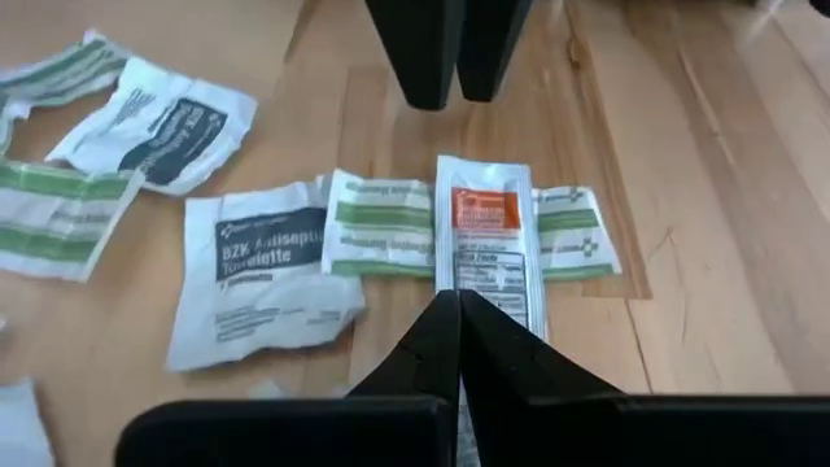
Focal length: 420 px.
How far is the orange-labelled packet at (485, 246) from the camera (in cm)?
13.3
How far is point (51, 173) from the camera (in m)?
0.132
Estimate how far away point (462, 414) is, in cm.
10.2
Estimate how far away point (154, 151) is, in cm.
13.8
